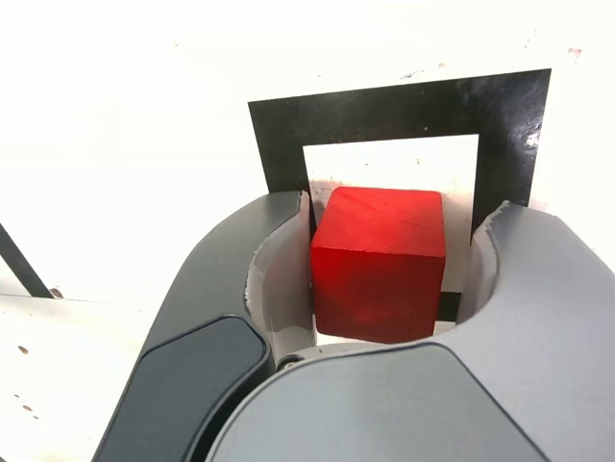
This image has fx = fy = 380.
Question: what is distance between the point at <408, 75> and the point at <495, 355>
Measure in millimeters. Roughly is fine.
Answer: 92

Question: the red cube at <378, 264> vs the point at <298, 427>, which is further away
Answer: red cube at <378, 264>

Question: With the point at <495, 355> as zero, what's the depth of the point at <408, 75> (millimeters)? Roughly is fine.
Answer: 60

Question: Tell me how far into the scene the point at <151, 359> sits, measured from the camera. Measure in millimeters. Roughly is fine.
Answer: 69

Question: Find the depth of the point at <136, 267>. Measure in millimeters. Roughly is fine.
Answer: 205

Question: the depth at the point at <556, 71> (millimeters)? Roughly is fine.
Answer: 109

